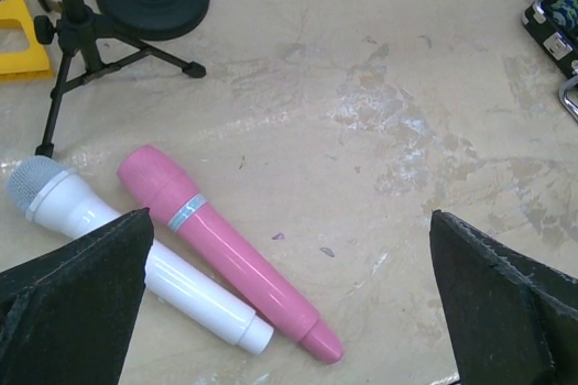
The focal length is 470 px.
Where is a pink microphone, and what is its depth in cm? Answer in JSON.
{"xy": [159, 183], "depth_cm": 37.2}
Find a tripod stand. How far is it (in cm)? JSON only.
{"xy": [84, 26], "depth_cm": 34.5}
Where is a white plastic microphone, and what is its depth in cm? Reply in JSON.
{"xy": [51, 194], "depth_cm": 34.5}
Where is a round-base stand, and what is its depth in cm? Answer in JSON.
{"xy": [159, 12], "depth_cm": 45.5}
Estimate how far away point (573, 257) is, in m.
0.49
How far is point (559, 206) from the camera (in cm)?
51.3
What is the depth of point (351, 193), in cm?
45.7
